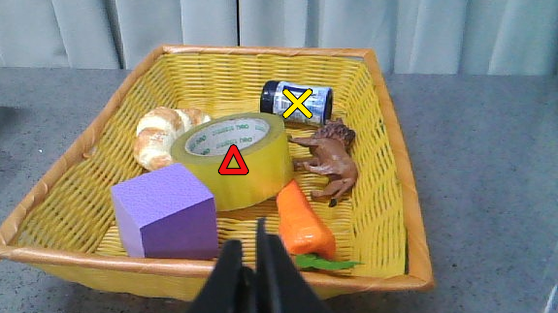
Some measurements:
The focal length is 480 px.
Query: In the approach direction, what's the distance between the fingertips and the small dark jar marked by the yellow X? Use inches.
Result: 16.7 inches
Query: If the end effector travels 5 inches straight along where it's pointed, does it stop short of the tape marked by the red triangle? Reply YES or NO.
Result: YES
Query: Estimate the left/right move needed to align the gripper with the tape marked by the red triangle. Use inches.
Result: left by 0.6 inches
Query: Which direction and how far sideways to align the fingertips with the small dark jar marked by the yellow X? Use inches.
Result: right by 2.1 inches
